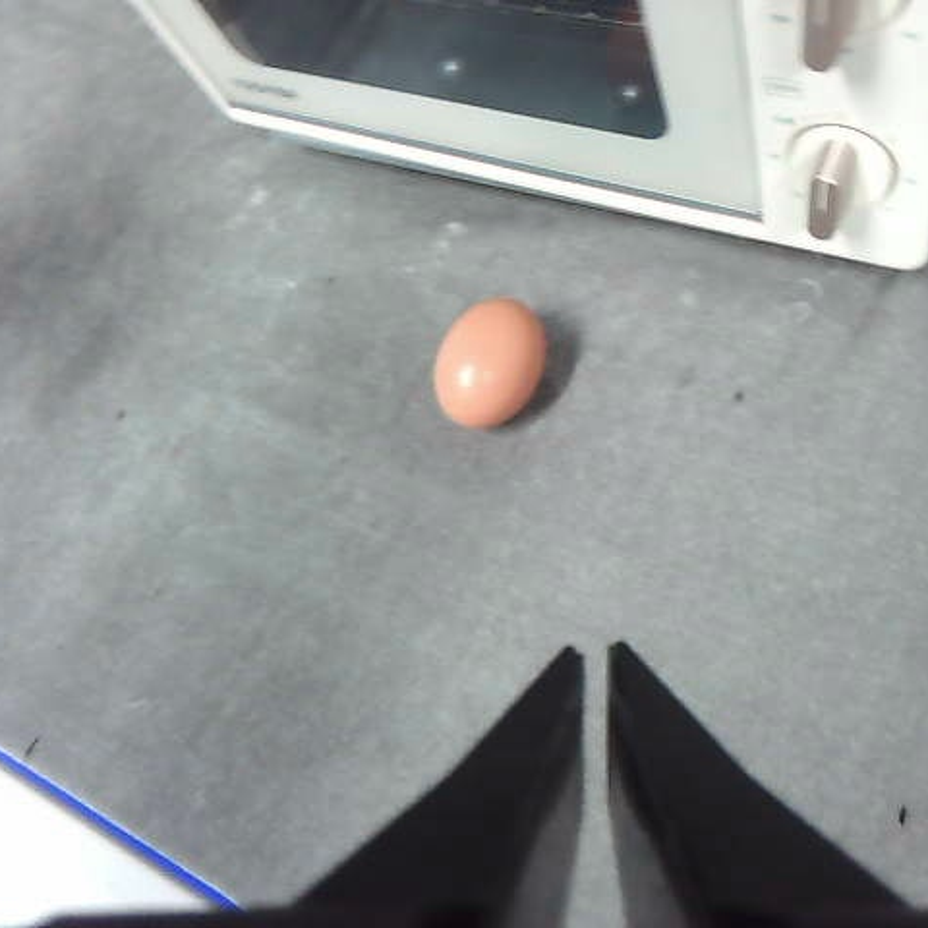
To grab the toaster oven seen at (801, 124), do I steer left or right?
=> Right.
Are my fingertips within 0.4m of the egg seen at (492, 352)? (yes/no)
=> Yes.
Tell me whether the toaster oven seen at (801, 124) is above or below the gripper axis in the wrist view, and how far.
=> Up 0.071m.
